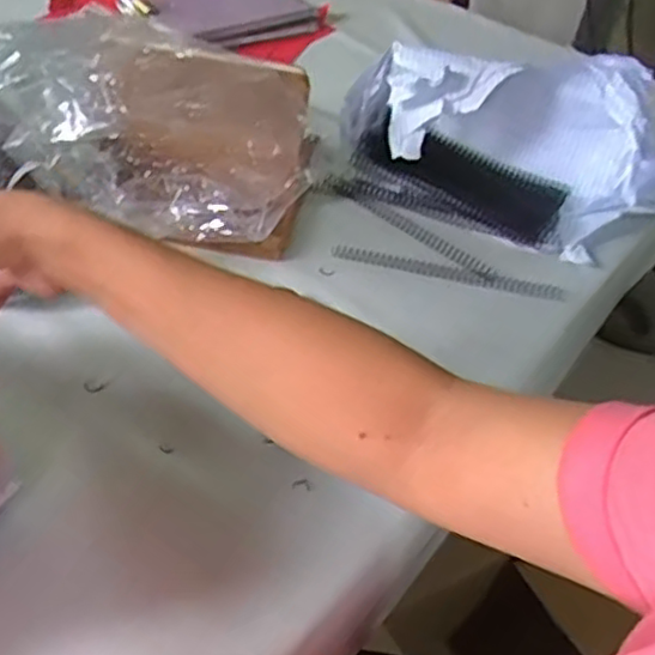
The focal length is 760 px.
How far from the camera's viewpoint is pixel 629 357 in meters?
1.782

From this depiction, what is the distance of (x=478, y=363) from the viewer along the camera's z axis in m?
0.681

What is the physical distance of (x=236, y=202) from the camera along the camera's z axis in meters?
0.617

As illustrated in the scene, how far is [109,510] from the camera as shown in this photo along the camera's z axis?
1.601ft

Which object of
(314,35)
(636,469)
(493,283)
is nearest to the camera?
(636,469)

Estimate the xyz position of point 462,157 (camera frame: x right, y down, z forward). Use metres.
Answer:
(0.142, -0.177, 0.832)

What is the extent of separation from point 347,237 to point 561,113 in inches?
10.22

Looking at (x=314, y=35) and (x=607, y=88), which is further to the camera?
(x=314, y=35)

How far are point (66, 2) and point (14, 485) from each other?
0.751 meters

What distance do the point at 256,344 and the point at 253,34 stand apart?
0.763 m

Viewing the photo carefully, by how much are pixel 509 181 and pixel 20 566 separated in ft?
1.951

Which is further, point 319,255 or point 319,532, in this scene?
point 319,255

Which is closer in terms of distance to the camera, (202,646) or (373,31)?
(202,646)

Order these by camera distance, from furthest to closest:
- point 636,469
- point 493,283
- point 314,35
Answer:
point 314,35 > point 493,283 > point 636,469

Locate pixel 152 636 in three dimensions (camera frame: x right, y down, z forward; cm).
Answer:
(-10.4, 18.4, 42.9)

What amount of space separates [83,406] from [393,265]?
1.005 feet

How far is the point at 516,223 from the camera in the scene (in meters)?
0.764

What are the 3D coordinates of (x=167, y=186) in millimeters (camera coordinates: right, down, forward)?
(-128, -111, 609)

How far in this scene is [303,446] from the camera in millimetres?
369

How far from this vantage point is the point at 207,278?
372 mm

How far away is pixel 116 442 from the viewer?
0.531 meters

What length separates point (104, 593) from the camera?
44.2cm

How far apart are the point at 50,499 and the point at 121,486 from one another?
48 mm
